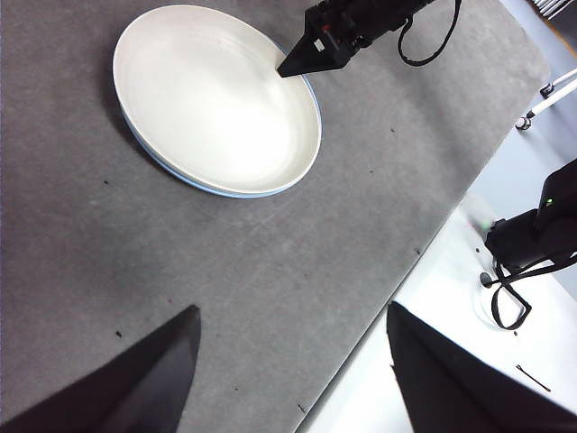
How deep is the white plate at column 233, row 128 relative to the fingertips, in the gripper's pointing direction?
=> ~31.2 cm
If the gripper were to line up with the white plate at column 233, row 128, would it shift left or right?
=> Left
